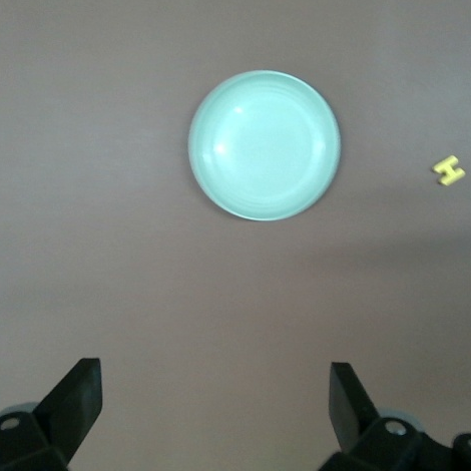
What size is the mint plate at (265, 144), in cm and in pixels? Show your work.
True size ≈ 20.7 cm
Edge pixels: (191, 121), (336, 169)
Size in pixels = √((336 − 191)² + (169 − 121)²) = 153 px
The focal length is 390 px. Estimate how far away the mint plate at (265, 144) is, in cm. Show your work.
Depth = focal length × true size ÷ size in pixels = 390 × 20.7 ÷ 153 = 52.8 cm
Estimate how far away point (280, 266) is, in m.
0.582
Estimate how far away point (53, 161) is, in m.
0.568
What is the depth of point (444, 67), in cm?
52.9
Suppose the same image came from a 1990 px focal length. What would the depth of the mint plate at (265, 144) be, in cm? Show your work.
Depth = focal length × true size ÷ size in pixels = 1990 × 20.7 ÷ 153 = 269.2 cm
